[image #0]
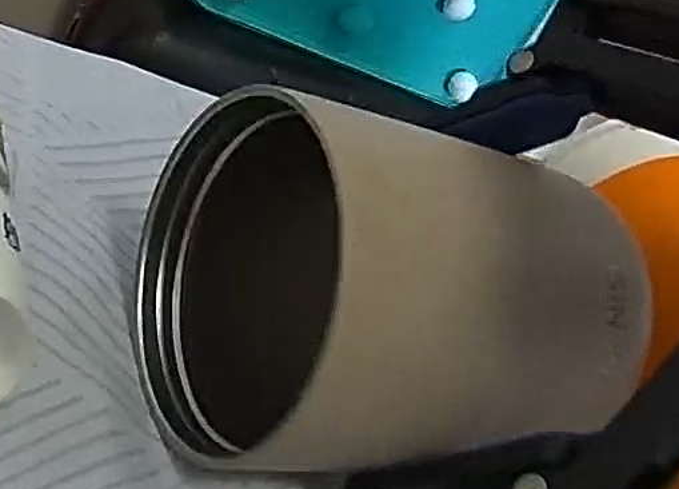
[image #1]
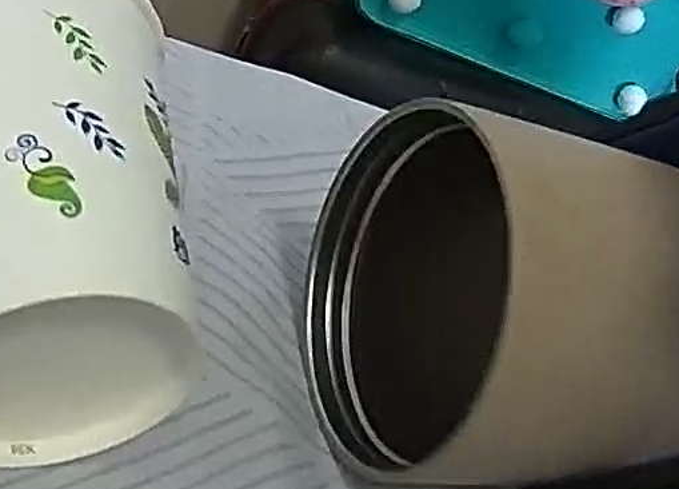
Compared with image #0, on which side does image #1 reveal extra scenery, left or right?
left

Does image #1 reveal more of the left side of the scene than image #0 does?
yes

